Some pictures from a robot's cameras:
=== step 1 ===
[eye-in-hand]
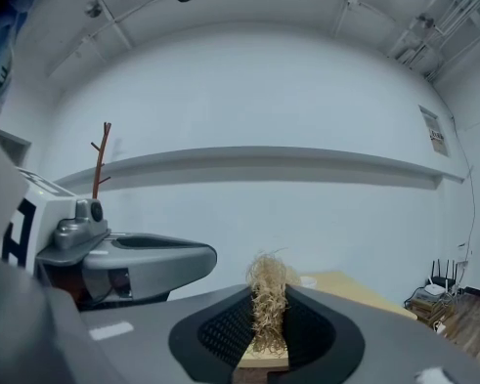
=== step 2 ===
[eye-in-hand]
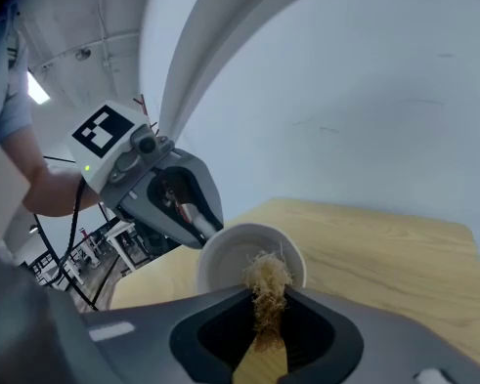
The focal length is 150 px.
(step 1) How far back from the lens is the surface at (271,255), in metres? 0.82 m
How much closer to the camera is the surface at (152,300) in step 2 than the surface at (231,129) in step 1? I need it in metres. 0.57 m
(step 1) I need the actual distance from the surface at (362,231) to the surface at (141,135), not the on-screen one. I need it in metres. 1.62 m
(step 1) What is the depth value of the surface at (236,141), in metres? 0.81 m
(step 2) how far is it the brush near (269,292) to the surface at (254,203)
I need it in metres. 0.68 m
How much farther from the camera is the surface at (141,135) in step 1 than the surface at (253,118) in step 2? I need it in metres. 0.38 m
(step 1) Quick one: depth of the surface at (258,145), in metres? 0.79 m
